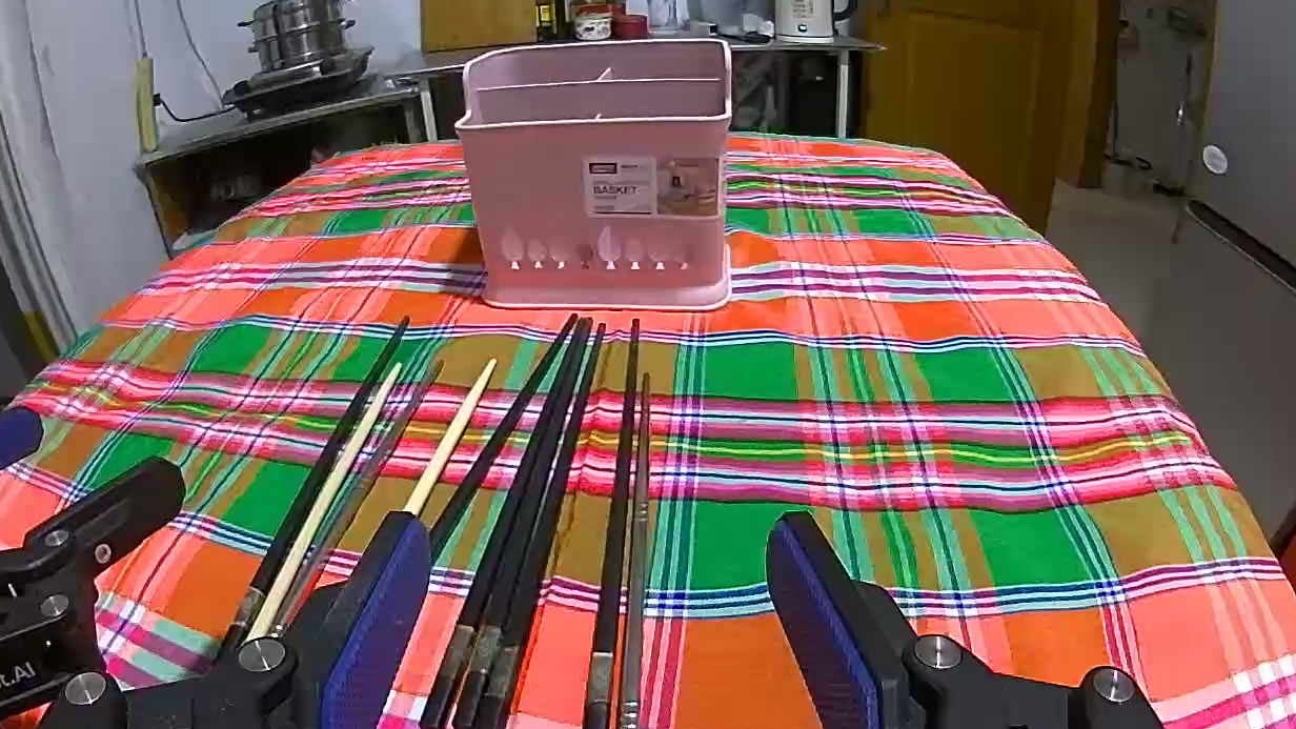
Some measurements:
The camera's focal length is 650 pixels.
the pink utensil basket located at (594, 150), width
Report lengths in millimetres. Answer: The pink utensil basket located at (594, 150): about 139 millimetres.
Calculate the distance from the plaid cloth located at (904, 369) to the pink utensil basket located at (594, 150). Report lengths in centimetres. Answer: Approximately 19.1 centimetres.
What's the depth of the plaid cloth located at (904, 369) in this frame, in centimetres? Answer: The camera is 29.4 centimetres from the plaid cloth located at (904, 369).
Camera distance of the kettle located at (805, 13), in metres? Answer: About 1.317 metres.
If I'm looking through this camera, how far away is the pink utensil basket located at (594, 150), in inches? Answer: 12.7 inches, roughly.
